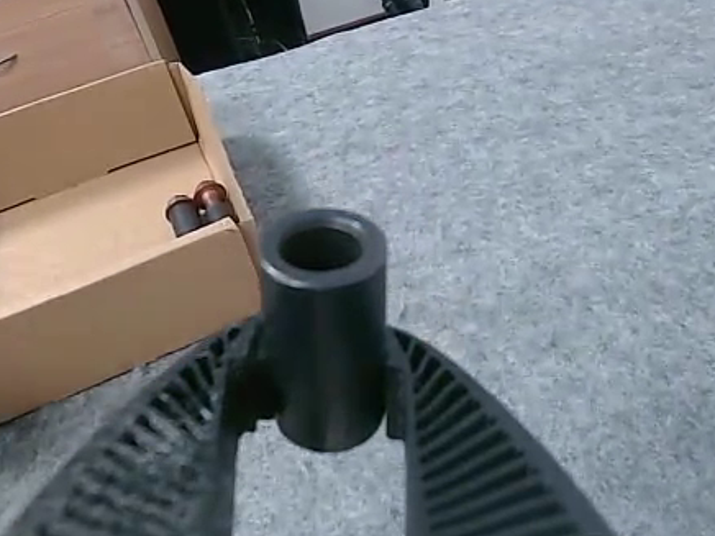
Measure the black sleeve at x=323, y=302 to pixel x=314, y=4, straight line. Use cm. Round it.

166 centimetres.

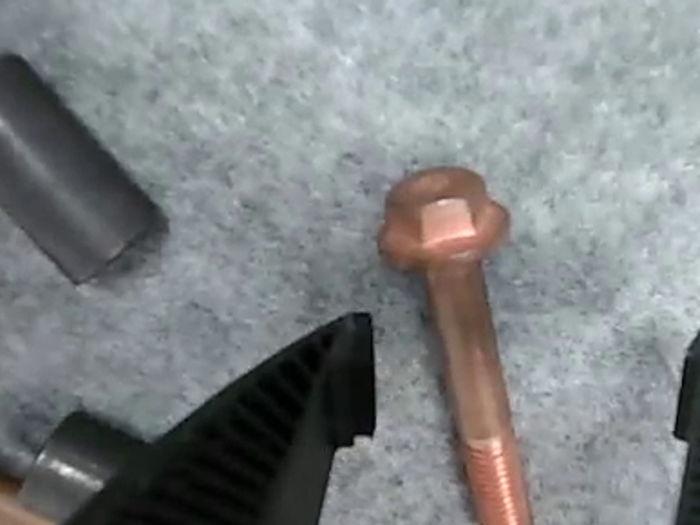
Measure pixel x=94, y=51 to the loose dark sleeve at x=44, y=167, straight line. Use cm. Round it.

2 centimetres.

